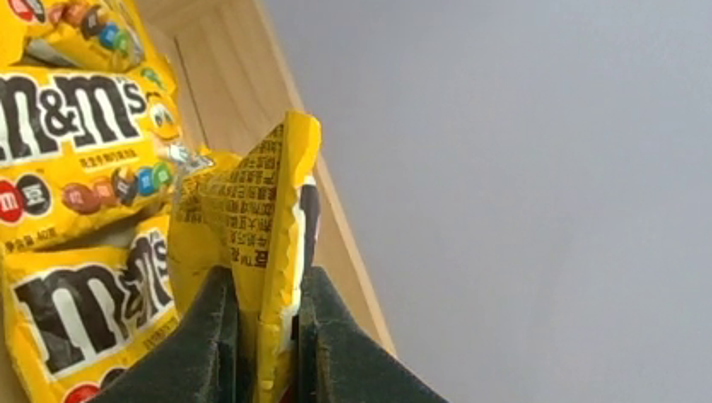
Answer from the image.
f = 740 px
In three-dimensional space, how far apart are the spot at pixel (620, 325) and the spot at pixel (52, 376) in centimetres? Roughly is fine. Roughly 26 cm.
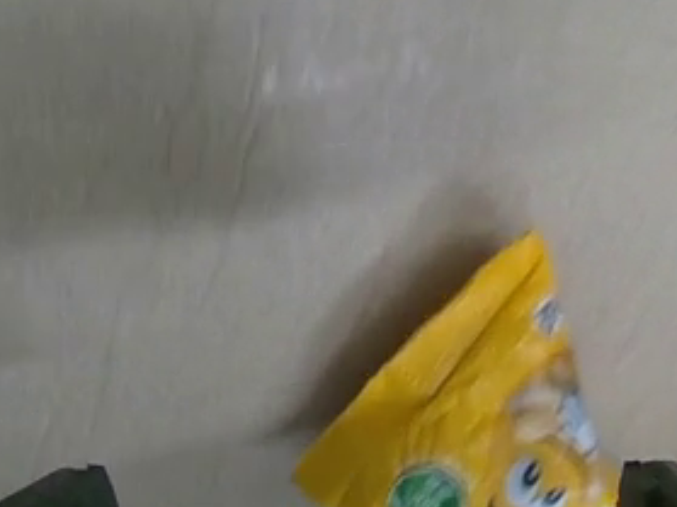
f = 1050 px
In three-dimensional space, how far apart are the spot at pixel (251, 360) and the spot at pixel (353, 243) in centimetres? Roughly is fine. Roughly 3 cm.
